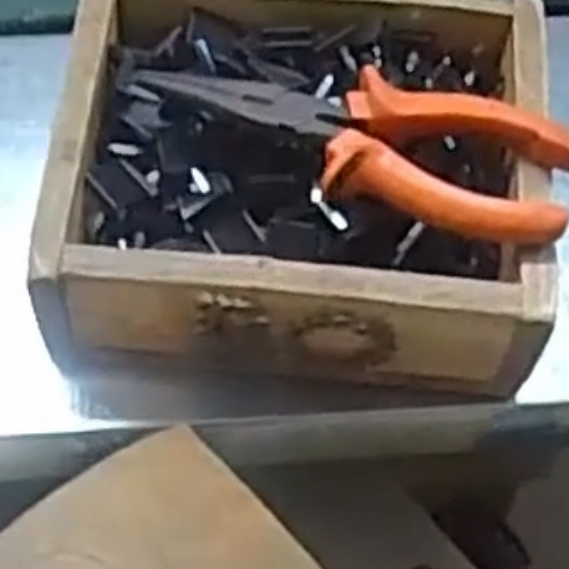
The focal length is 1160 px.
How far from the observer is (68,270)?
1.274 ft

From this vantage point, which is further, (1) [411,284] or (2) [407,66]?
(2) [407,66]

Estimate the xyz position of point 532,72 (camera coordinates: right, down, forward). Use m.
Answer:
(0.093, -0.080, 0.441)

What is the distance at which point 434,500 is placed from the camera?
1.261 meters

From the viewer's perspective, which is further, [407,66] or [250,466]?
[250,466]

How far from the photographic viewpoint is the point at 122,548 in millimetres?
367

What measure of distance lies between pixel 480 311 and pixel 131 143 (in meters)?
0.154

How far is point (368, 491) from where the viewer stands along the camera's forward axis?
0.545m

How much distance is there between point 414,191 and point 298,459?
19.2 cm

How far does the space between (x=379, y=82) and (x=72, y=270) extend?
0.127 metres

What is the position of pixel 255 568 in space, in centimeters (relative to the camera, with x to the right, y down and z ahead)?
(-0.9, 8.9, 36.5)

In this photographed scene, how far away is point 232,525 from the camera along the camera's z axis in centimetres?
37.4

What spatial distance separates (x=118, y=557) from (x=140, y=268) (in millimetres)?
96

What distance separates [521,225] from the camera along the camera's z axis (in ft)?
1.297

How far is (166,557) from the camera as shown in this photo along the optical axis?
1.203ft

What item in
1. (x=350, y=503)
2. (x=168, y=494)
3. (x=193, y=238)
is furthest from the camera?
(x=350, y=503)

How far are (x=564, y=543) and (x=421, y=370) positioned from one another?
91.3cm

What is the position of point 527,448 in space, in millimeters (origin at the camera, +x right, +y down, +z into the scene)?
(266, 180, 1290)

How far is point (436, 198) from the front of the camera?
39.5cm

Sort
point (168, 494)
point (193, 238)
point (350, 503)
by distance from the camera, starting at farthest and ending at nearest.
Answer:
1. point (350, 503)
2. point (193, 238)
3. point (168, 494)

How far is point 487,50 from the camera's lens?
462 mm

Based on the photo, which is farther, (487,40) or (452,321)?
(487,40)

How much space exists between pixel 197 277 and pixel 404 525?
0.667 feet
